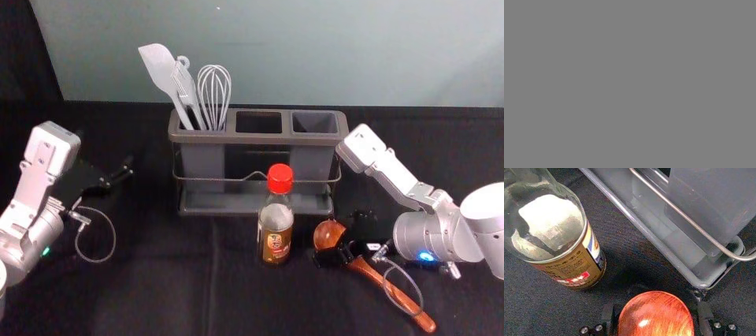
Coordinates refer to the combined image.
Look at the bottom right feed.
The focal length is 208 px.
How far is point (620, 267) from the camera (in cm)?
20.2
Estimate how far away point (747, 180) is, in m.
0.096
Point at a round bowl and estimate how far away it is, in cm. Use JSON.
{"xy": [655, 324], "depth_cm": 16.0}
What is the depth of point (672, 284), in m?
0.198
